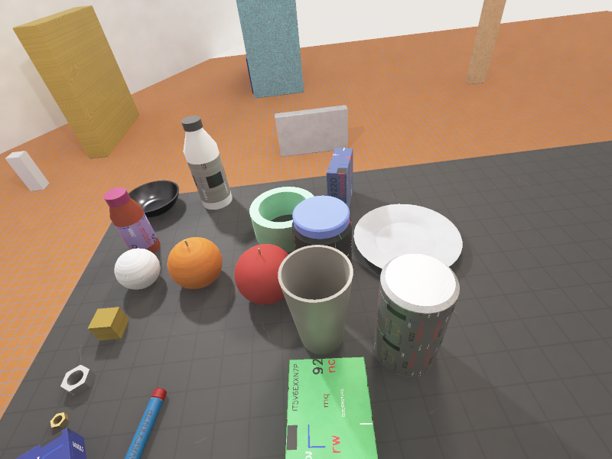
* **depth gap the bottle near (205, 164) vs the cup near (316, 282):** 0.166 m
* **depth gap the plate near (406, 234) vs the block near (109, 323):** 0.103 m
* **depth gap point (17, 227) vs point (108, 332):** 1.440 m
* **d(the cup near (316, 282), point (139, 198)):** 0.425 m
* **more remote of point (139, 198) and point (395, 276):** point (139, 198)
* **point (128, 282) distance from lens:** 0.431 m
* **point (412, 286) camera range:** 0.278 m
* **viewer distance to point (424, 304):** 0.264 m
